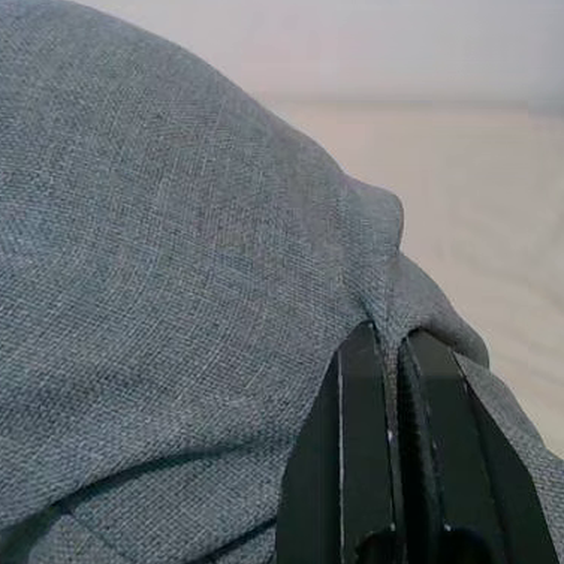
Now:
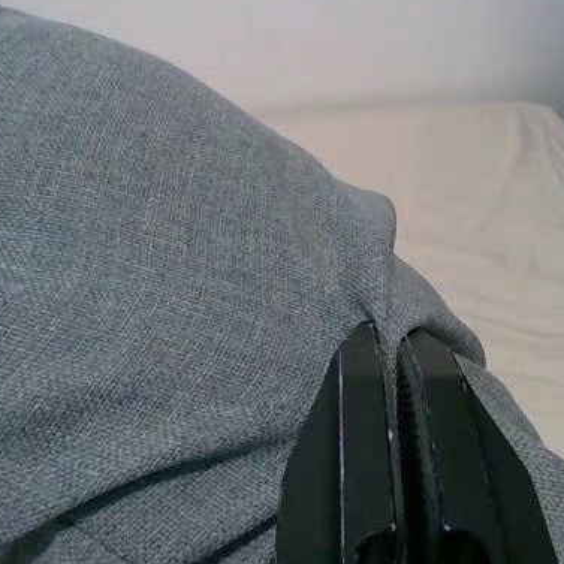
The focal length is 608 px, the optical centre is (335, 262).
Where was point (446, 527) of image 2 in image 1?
on the gripper
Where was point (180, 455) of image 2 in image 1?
moved
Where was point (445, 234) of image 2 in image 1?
[488, 261]
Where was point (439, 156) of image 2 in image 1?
[485, 170]
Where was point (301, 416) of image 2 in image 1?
moved
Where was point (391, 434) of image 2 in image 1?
on the gripper
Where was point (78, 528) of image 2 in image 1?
moved
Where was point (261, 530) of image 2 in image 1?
moved
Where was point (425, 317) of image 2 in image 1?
on the gripper
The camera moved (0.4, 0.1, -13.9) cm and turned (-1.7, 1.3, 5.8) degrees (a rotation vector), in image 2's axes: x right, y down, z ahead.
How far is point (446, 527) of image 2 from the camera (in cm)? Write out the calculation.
In image 1: it moves with the camera, so can't triangulate
Depth ~ 6.9 cm
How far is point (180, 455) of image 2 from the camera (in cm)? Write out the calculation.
In image 1: it moved, so can't triangulate
Depth ~ 9.5 cm
